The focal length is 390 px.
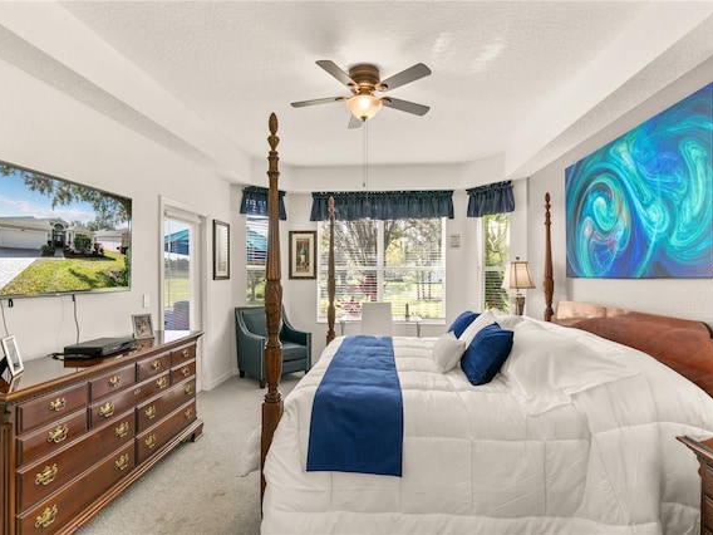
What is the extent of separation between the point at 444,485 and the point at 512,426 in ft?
1.30

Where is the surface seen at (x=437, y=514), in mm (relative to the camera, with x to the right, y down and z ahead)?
(349, 1063, 1691)

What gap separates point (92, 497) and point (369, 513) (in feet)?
4.95

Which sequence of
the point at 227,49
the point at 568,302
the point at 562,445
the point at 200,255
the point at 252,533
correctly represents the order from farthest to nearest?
the point at 200,255 → the point at 568,302 → the point at 227,49 → the point at 252,533 → the point at 562,445

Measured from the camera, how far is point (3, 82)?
2095mm

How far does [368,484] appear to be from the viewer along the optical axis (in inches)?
67.6

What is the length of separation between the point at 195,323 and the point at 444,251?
331 centimetres

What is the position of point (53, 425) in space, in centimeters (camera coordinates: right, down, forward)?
(-144, 75, 185)

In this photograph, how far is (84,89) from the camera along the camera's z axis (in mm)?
2416

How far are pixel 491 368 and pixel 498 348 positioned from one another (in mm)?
123

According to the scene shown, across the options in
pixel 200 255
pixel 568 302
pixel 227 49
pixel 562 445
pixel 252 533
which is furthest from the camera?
pixel 200 255

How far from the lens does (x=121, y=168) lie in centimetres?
301

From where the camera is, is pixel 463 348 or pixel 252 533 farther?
pixel 463 348

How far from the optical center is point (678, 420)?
1639 millimetres

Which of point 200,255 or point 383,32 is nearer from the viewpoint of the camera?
point 383,32

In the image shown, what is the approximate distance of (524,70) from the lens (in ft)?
8.96

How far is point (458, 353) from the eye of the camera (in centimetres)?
245

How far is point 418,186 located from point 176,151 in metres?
3.00

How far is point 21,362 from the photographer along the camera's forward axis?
79.0 inches

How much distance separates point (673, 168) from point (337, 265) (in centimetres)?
406

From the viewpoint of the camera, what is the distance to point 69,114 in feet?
8.34

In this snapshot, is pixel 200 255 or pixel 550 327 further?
pixel 200 255

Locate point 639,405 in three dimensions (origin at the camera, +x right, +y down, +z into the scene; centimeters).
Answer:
(122, 59, 169)
